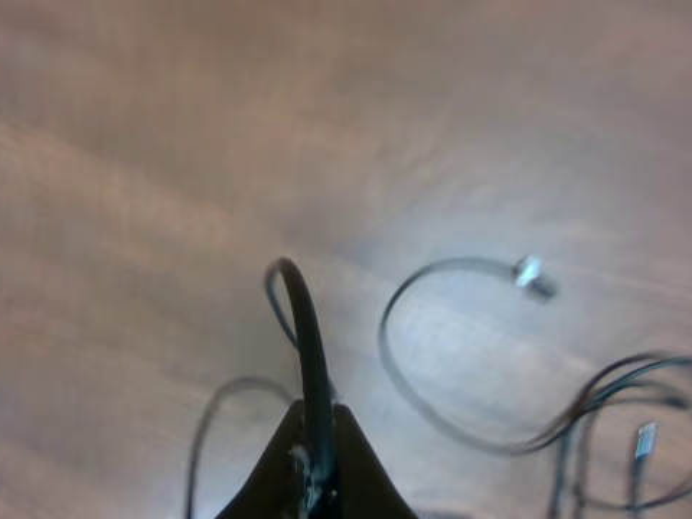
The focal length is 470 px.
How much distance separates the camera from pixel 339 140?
46.4 centimetres

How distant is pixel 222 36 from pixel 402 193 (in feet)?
0.808

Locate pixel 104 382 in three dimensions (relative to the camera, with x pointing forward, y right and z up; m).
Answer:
(0.441, -0.233, -0.119)

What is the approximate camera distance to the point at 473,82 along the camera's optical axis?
0.470m

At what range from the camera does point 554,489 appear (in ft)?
1.422

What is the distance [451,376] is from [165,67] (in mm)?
420

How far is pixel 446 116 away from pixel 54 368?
1.499 feet

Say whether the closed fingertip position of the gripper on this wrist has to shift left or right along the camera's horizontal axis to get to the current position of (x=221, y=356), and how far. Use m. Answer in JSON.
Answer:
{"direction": "left", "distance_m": 0.115}

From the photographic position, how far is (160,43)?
1.557 ft

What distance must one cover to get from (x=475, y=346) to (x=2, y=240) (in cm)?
47.8

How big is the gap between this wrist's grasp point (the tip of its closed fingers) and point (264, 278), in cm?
36.4

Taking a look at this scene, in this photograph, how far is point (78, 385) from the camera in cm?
44.1

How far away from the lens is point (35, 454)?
1.425 feet

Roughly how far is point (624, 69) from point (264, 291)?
41.7cm

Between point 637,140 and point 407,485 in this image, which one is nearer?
point 407,485

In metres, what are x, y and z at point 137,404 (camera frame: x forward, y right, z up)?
(0.439, -0.200, -0.139)

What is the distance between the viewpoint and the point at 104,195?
0.459m

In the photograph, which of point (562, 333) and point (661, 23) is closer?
point (562, 333)

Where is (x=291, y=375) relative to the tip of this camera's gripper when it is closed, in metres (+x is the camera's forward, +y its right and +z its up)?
(0.347, -0.047, -0.076)

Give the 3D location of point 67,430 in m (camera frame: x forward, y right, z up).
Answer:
(0.437, -0.269, -0.164)

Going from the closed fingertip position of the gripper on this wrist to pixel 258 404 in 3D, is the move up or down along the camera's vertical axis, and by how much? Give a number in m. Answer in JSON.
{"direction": "down", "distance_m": 0.103}

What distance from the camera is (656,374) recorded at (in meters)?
0.443

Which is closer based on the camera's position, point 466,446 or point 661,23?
point 466,446

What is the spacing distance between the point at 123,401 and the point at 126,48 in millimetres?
358

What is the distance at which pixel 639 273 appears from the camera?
452mm
